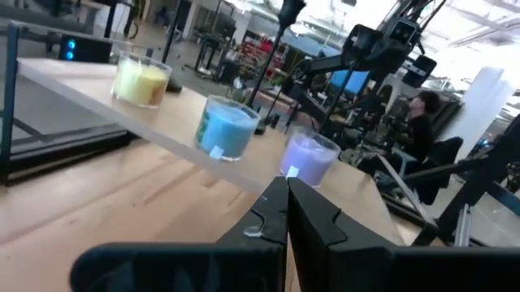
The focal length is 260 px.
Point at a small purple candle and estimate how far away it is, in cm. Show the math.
Pixel: (311, 153)
Opposite edges: (286, 148), (330, 166)
Span in the image = sqrt((330 - 286)**2 + (166 - 148)**2) = 48 px
Physical span ~ 4.8 cm
Distance = focal length * physical span / span in the image = 260 * 4.8 / 48 = 26.0 cm
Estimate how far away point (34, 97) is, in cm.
209.1
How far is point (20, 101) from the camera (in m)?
1.954
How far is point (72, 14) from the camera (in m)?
3.110
